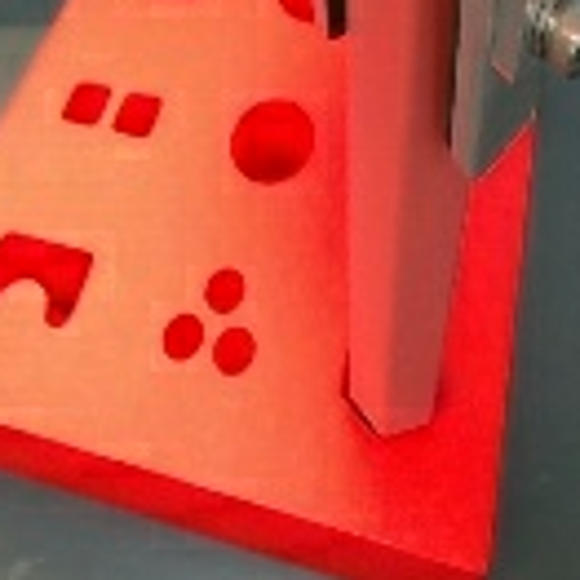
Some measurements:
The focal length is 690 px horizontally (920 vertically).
which farther pixel (68, 95) or pixel (444, 502)	Pixel (68, 95)
pixel (139, 205) camera distance	292 millimetres
pixel (152, 166) z distance from camera	300 millimetres
pixel (316, 55) / pixel (259, 81) distance	28 millimetres
pixel (81, 33) camera range	338 millimetres
pixel (139, 205) → pixel (68, 95) length	64 millimetres
distance from pixel (152, 166) to pixel (81, 33)	77 millimetres
depth at pixel (316, 55)	314 millimetres
